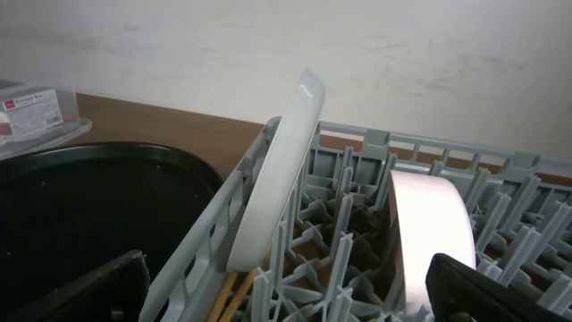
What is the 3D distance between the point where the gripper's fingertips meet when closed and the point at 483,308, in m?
0.055

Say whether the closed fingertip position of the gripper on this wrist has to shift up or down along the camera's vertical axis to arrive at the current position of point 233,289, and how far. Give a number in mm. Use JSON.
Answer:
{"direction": "down", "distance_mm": 86}

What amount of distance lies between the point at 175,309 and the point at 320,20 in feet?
1.722

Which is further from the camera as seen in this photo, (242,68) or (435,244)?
(242,68)

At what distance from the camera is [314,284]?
0.905ft

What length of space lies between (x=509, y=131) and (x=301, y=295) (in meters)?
0.532

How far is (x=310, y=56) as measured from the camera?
0.573 meters

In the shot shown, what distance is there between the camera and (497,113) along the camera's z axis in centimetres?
53.7

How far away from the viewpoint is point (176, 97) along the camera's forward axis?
0.689m

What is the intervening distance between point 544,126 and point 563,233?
0.265 metres

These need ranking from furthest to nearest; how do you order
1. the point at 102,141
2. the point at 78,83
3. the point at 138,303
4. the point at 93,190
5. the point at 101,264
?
the point at 78,83, the point at 102,141, the point at 93,190, the point at 101,264, the point at 138,303

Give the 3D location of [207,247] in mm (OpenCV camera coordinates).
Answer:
(-56, 64, 213)

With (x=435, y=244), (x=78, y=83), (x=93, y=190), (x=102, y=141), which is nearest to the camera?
(x=435, y=244)

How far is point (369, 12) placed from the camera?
20.29 inches

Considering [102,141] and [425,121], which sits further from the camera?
[425,121]

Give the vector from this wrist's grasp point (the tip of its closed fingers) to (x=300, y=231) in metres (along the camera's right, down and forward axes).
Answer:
(0.021, 0.049, 0.248)

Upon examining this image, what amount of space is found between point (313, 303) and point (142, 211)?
240mm

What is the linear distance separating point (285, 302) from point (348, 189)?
0.606 feet

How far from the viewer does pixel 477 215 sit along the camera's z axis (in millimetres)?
380

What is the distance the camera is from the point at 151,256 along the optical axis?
30.6 centimetres

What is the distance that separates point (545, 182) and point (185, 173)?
1.658 ft

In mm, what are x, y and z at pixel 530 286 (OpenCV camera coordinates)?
(256, 131, 297)

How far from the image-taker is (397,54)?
53.4cm

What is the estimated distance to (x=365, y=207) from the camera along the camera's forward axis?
0.393 metres

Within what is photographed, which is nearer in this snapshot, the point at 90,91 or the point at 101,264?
the point at 101,264

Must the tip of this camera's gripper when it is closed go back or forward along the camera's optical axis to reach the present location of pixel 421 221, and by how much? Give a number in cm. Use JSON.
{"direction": "forward", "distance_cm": 10.0}

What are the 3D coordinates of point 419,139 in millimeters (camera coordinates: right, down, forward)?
(184, -27, 391)
